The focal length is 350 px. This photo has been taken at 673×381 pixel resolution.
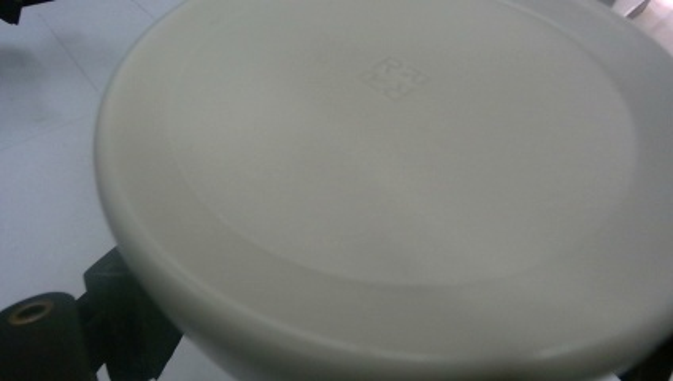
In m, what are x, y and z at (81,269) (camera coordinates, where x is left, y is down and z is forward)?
(0.142, 0.044, 0.191)

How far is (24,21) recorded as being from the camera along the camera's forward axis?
37.3 cm

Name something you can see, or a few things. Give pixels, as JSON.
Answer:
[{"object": "bowl", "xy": [381, 183]}]

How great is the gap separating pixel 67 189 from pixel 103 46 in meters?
0.193

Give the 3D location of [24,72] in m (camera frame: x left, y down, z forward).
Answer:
(0.285, -0.108, 0.314)

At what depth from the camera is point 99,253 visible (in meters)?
0.198

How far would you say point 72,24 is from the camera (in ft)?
1.222

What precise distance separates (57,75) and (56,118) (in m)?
0.066

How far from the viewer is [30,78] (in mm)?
308

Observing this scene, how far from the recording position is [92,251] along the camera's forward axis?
0.650ft

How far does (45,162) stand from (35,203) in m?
0.039

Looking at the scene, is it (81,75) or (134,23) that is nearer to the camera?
(81,75)

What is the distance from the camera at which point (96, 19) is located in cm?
38.0

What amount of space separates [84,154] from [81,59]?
14.3 cm

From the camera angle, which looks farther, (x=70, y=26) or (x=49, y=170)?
(x=70, y=26)

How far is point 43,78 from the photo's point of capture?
30.8cm

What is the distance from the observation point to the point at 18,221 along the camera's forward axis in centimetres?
21.1

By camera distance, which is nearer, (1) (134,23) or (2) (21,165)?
(2) (21,165)
